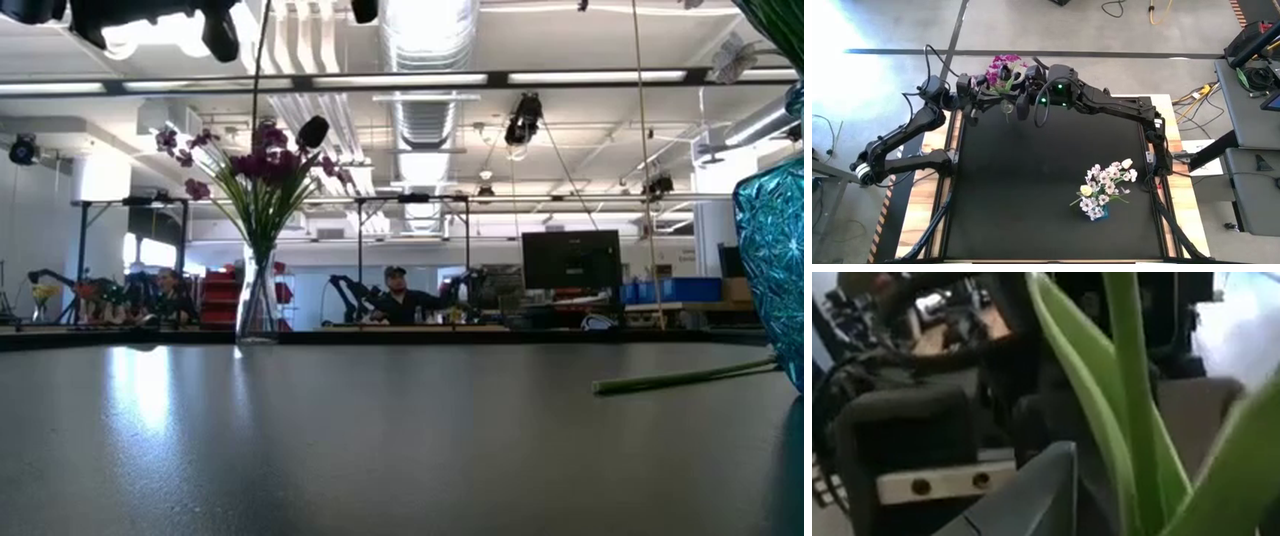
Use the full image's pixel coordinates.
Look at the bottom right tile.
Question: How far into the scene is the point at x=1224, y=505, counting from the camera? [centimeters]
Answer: 7.8

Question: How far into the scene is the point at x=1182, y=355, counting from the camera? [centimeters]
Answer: 20.2

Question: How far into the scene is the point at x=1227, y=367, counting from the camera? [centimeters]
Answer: 295.9

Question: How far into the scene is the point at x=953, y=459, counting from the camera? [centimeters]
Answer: 19.3

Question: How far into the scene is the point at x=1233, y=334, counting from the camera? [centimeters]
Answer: 329.9

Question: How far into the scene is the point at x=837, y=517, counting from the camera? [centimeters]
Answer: 317.6

